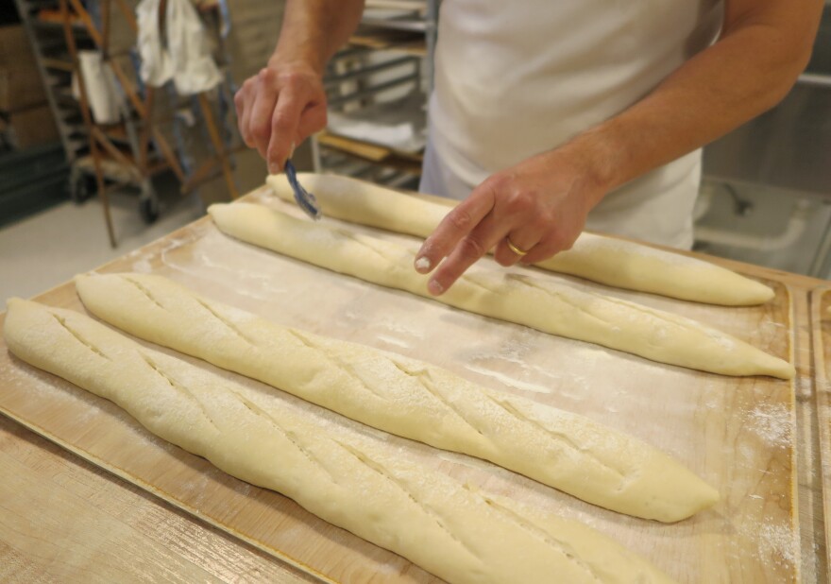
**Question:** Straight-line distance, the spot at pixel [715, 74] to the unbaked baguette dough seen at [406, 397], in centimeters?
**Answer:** 37.3 cm.

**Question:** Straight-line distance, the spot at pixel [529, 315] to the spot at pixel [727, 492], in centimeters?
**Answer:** 20.4 cm.

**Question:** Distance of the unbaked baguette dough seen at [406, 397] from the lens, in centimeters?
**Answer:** 50.2 cm.

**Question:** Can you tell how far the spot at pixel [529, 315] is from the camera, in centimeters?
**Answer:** 57.9 cm.

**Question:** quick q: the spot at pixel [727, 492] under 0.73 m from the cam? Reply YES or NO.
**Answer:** YES.

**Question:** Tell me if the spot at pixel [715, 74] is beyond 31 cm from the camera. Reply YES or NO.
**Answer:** YES.

